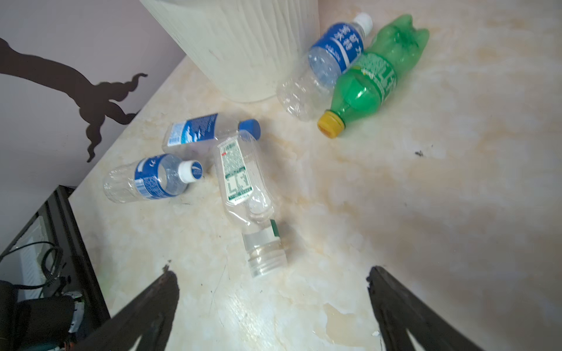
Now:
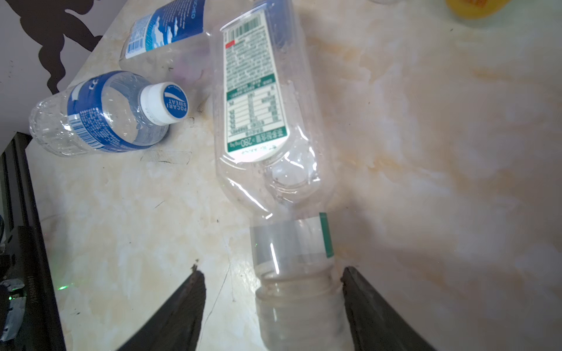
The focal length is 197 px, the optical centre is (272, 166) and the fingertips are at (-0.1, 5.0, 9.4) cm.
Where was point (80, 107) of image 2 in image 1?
[144, 175]
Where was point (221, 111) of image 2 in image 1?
[224, 183]
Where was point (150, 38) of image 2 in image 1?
[184, 137]
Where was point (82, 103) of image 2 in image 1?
[145, 174]
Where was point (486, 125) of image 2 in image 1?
[340, 182]
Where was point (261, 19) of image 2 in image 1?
[236, 143]
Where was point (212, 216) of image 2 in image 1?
[216, 234]
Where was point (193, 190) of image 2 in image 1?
[204, 220]
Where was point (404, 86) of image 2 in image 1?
[310, 162]
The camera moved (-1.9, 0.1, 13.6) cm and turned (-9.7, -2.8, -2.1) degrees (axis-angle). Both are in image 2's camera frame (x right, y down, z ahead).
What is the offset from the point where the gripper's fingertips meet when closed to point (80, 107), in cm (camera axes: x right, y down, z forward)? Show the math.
In image 1: (144, 175)
Lens distortion: small
Corrected for the turn = (144, 175) rotated by (9.7, 2.8, 2.1) degrees = (157, 137)
Shift in x = 157 − 80 = 77 px
Pixels from centre = 157 − 272 = -115 px
Depth = (focal length × move right − pixels from centre × move ahead) ÷ shift = (197 × (-1.9) − (-115) × 13.6) ÷ 77 = (-374.3 − (-1564)) ÷ 77 = 1189.7 ÷ 77 = 15.5 cm
Right of the camera ≈ -15.1 cm
Down from the camera ≈ -4.3 cm
From the fingertips = (right, down, depth) − fingertips = (-15.1, -4.3, 15.5) − (-0.1, 5.0, 9.4) = (-15.0, -9.3, 6.1) cm
If I closed now, would that point be between the fingertips? no
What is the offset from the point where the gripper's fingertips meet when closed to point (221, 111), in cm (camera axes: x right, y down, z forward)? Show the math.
In image 1: (224, 183)
Lens distortion: small, but non-square pixels can throw off triangulation
Depth by eye ≈ 9.9 cm
Right of the camera ≈ -2.6 cm
Down from the camera ≈ -2.6 cm
From the fingertips = (right, down, depth) − fingertips = (-2.6, -2.6, 9.9) − (-0.1, 5.0, 9.4) = (-2.5, -7.6, 0.5) cm
If I closed now, would that point be between the fingertips? no
